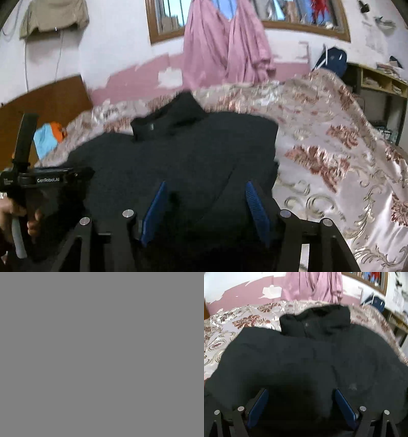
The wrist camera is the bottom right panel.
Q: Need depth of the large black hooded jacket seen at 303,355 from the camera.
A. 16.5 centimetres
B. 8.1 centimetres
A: A
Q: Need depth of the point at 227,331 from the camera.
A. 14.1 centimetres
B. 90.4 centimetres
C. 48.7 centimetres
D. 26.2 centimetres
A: D
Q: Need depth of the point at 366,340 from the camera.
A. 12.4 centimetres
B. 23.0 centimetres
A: B
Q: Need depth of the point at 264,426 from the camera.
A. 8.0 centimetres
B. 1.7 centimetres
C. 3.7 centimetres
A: A
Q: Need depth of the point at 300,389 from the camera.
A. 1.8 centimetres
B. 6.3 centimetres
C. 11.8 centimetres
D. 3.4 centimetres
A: C
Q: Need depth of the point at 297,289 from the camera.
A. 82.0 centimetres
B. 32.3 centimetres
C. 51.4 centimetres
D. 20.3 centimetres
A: A
